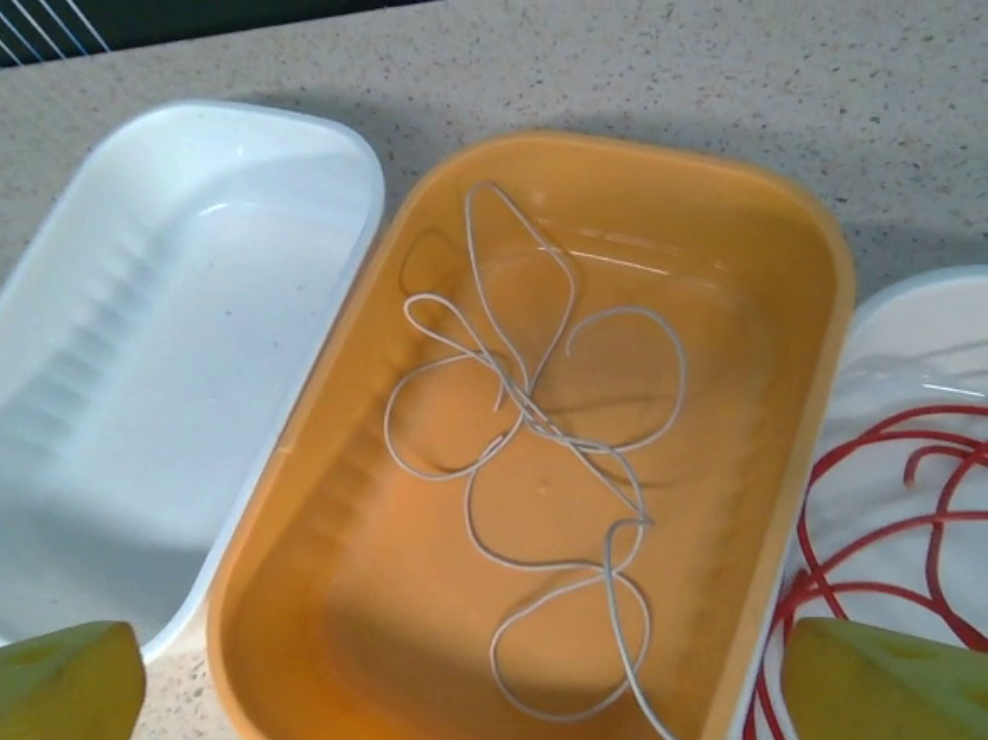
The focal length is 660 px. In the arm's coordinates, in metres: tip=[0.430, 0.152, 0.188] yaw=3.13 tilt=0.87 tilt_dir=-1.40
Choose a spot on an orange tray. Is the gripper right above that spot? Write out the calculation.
Orange tray: at (356, 611)
Where the gripper would land: (555, 674)
Gap right in the image ≈ -0.079 m
Gap up in the image ≈ 0.024 m
Image right, in the arm's axes = (cos(yaw), sin(yaw)) = (cos(3.13), sin(3.13)) = (-1.000, 0.012)
Image up, in the arm's axes = (-sin(yaw), cos(yaw)) = (-0.012, -1.000)
Move = gap right × image right + gap up × image up = -0.079 × (-1.000, 0.012) + 0.024 × (-0.012, -1.000) = (0.079, -0.025) m
Goal = tip + move = (0.430, 0.152) + (0.079, -0.025) = (0.509, 0.127) m
Length of the move = √(0.079² + (-0.025)²) = 0.083 m
Lined up (within 0.02 m)? 0.083 ≥ 0.02, so no
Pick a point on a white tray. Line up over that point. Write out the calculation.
White tray: at (95, 442)
Where the gripper would land: (555, 674)
Gap right in the image ≈ -0.224 m
Gap up in the image ≈ 0.109 m
Image right, in the arm's axes = (cos(yaw), sin(yaw)) = (cos(3.13), sin(3.13)) = (-1.000, 0.012)
Image up, in the arm's axes = (-sin(yaw), cos(yaw)) = (-0.012, -1.000)
Move = gap right × image right + gap up × image up = -0.224 × (-1.000, 0.012) + 0.109 × (-0.012, -1.000) = (0.223, -0.112) m
Goal = tip + move = (0.430, 0.152) + (0.223, -0.112) = (0.653, 0.040) m
Length of the move = √(0.223² + (-0.112)²) = 0.250 m
Lined up to begin with (within 0.02 m)? 0.250 ≥ 0.02, so no
